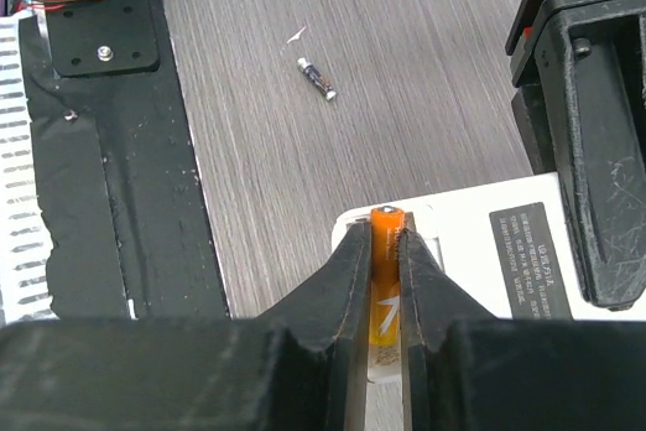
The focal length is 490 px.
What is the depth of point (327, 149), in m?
0.39
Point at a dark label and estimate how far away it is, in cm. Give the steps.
Location: (522, 235)
Opposite edges: (502, 272), (557, 259)
Apparent size = sqrt((557 - 502)^2 + (272 - 259)^2) = 57 px
Real size ≈ 1.6 cm
Depth = focal length * real size / apparent size = 490 * 1.6 / 57 = 13.8 cm
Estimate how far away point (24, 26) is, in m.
0.34
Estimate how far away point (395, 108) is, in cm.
42.0
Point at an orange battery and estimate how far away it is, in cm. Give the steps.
Location: (387, 219)
Opposite edges: (386, 346), (387, 206)
Apparent size = sqrt((387 - 386)^2 + (346 - 206)^2) = 140 px
Real size ≈ 4.0 cm
Depth = focal length * real size / apparent size = 490 * 4.0 / 140 = 14.0 cm
